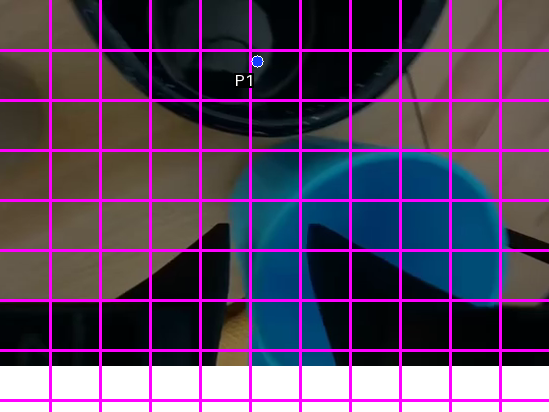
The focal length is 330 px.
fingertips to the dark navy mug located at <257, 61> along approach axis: 8.3 centimeters
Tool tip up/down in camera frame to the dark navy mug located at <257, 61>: up
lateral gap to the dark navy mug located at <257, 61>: 0.3 centimeters to the left
